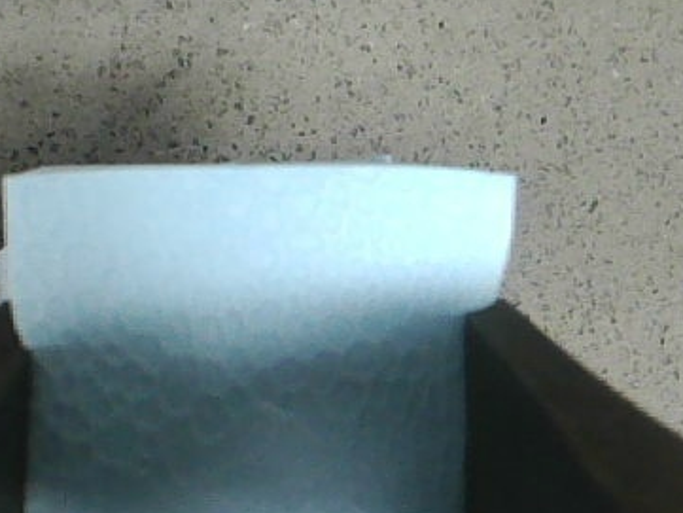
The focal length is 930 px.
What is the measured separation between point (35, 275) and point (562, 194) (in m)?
0.232

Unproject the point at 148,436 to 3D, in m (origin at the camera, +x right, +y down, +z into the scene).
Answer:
(-0.022, 0.020, 0.106)

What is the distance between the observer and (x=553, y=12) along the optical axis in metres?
0.310

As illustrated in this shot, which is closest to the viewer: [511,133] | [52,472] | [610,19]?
[52,472]

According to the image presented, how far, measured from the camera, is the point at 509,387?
100 mm

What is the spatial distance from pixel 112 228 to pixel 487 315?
44 mm

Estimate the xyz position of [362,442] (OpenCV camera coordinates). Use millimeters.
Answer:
(2, 21, 111)

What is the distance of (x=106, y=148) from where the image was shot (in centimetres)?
24.2

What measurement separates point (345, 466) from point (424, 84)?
0.635 ft

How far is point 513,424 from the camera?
99mm

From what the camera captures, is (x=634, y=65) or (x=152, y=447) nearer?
(x=152, y=447)

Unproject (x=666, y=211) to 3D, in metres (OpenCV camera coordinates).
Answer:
(0.108, -0.016, 0.323)

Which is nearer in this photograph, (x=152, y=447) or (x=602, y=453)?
(x=602, y=453)

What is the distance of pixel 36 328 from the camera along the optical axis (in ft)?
0.332

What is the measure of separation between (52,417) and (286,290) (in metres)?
0.030

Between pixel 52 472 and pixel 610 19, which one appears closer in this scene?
pixel 52 472

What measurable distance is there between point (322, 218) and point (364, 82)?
180mm

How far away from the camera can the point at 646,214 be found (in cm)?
31.9

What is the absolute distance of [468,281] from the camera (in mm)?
111

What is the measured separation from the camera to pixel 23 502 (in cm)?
10.3

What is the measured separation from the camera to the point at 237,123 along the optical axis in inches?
10.19

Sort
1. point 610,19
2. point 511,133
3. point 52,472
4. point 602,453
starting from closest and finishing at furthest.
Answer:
point 602,453, point 52,472, point 511,133, point 610,19
